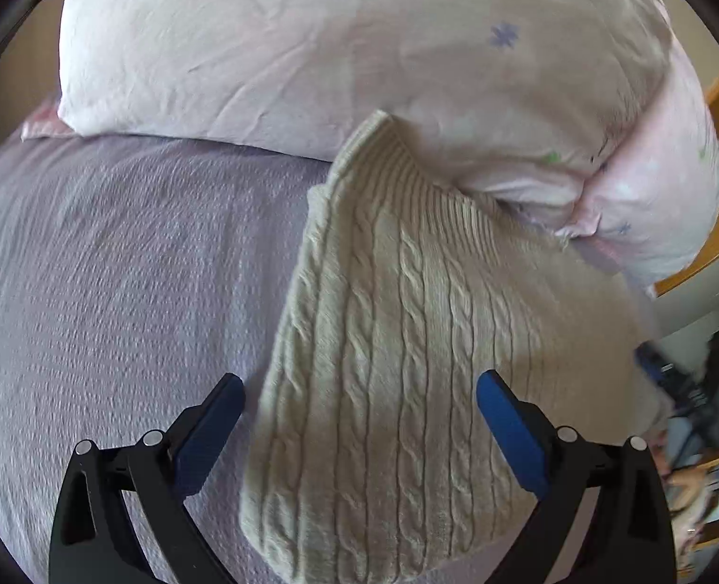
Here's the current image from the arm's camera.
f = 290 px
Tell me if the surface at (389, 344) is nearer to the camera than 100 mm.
No.

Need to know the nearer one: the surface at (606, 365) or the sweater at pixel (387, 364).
The sweater at pixel (387, 364).

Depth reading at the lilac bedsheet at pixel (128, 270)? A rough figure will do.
Approx. 108 mm.

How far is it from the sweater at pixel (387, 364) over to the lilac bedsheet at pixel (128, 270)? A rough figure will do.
Approx. 134 mm.

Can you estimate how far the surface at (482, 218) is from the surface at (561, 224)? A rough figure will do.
Approx. 144 mm.

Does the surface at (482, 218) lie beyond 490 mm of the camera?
No.

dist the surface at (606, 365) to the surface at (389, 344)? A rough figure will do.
Approx. 260 mm.

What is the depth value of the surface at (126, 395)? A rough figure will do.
Approx. 87 mm.

